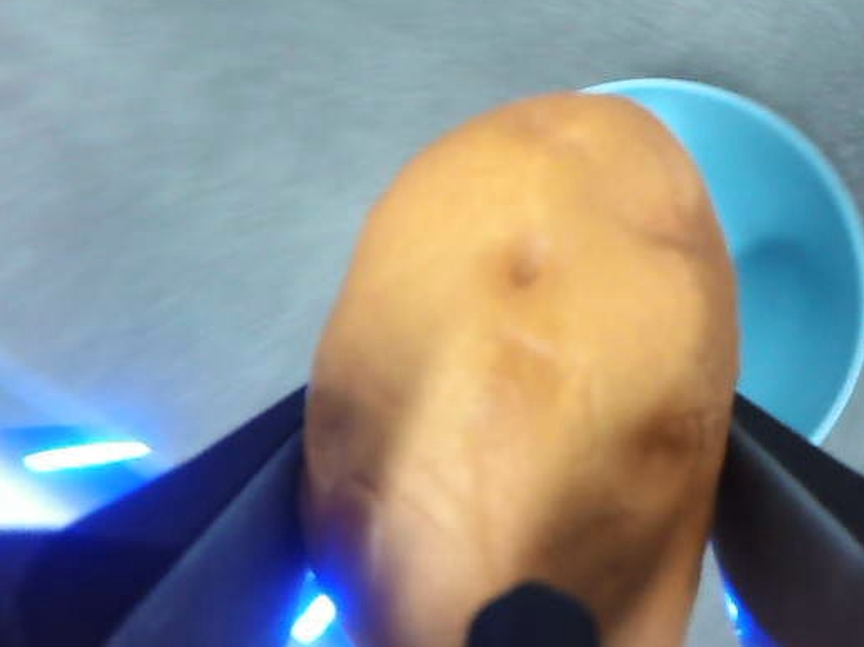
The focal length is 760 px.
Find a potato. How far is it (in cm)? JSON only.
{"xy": [526, 365], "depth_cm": 8.0}
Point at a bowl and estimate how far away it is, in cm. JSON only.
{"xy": [804, 279], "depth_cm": 23.0}
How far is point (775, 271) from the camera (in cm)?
24.3
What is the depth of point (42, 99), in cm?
29.2
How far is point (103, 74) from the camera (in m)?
0.29
